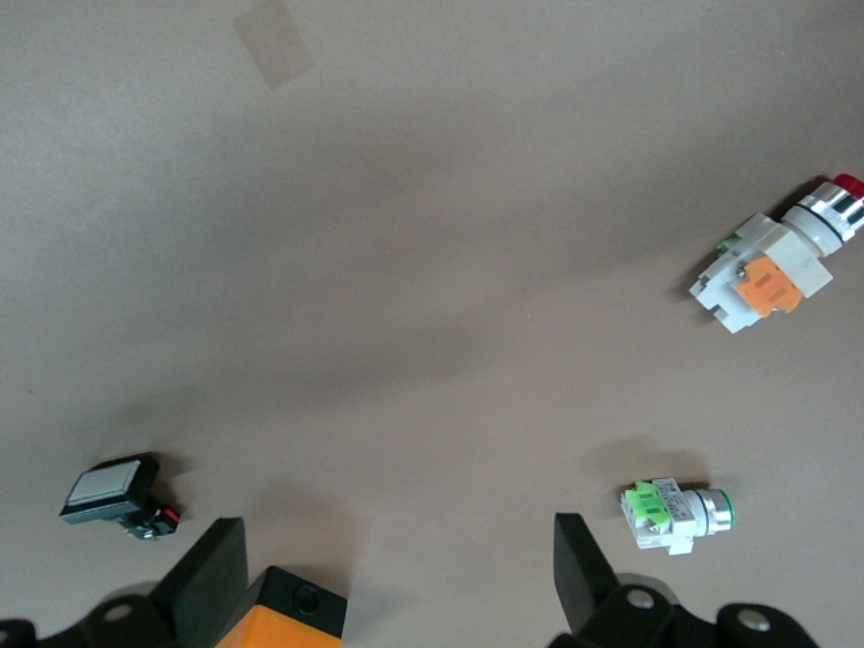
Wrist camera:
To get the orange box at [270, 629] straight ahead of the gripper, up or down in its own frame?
down
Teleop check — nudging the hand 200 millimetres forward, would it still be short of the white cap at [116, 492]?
no
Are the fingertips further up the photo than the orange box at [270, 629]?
yes
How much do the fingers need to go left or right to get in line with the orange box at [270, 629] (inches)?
4.0 inches to the left
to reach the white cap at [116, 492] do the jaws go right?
no
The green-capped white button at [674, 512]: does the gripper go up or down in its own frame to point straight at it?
down
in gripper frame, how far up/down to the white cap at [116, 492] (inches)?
1.9 inches down
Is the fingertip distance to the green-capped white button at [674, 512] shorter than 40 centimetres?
yes
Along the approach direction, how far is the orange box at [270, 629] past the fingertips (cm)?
17.4 centimetres
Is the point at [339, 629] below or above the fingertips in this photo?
below
